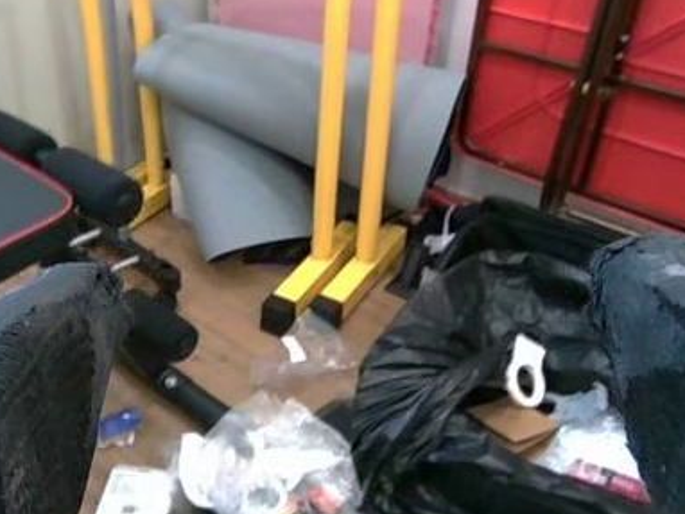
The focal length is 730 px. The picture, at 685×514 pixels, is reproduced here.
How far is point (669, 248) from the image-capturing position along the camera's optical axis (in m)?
0.093

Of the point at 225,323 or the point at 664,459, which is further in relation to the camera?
the point at 225,323

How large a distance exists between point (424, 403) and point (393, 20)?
23.18 inches

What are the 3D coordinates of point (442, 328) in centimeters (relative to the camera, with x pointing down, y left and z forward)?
(9.3, -12.8, 98.2)

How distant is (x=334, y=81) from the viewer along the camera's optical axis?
3.861ft

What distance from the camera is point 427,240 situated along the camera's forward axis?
144.8 centimetres

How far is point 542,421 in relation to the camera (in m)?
0.974

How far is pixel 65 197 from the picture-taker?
756mm

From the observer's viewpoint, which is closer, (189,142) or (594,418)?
(594,418)

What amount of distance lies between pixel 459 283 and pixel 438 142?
332 mm

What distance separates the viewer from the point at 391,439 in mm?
870

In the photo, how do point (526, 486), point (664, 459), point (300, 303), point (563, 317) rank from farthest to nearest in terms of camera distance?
point (300, 303) > point (563, 317) > point (526, 486) > point (664, 459)

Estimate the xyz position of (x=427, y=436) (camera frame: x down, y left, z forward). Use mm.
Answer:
(209, -98, 886)

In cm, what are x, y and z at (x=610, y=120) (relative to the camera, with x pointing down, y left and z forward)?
(-23.0, -44.6, 125.5)

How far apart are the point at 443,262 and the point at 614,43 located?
45.8cm

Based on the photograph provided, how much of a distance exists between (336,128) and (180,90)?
12.44 inches

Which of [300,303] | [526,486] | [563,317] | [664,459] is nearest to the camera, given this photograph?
[664,459]

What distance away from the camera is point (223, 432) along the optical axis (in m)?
1.022

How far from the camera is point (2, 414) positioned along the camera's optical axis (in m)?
0.067

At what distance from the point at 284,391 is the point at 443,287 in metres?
0.320

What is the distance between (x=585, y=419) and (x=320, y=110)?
646 mm

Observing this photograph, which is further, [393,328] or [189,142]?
[189,142]

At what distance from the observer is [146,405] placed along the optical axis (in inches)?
44.34
